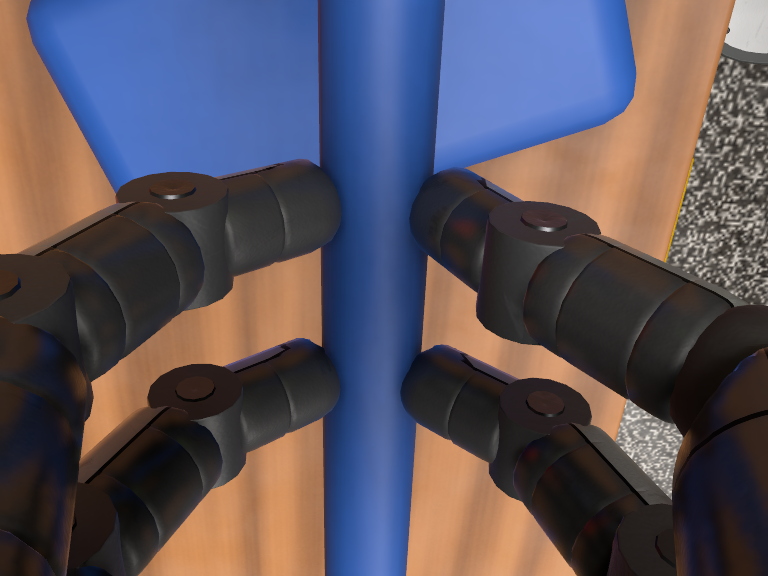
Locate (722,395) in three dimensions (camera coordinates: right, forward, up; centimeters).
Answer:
(3.3, 7.1, -1.1)

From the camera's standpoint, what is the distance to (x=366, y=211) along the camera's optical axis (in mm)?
120

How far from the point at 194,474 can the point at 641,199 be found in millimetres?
290

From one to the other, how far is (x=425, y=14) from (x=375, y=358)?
0.06 metres

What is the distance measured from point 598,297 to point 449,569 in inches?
16.92

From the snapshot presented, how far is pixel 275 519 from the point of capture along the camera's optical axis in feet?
1.50

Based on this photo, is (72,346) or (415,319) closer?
(72,346)

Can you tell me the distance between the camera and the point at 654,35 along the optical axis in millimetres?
312

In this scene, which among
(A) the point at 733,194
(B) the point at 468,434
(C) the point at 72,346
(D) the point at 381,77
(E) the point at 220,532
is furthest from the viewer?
(A) the point at 733,194

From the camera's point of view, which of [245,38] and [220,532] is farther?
[220,532]

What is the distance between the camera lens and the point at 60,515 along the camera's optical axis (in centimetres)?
6.1

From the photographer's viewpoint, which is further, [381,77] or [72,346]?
[381,77]

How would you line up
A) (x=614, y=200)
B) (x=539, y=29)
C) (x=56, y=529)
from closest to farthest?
(x=56, y=529) → (x=539, y=29) → (x=614, y=200)

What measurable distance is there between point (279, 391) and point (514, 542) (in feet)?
1.25

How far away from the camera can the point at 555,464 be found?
0.12m

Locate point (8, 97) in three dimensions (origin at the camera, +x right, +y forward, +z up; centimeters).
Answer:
(-16.9, 32.6, 8.6)

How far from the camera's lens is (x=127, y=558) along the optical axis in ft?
0.34

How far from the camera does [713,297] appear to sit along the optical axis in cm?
8.6

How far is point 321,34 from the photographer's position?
0.367 ft

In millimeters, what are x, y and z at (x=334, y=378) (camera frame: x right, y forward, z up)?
(-9, 138, -17)

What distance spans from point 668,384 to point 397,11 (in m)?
0.06

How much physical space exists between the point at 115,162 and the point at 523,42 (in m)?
0.17

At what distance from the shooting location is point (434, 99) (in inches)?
4.64
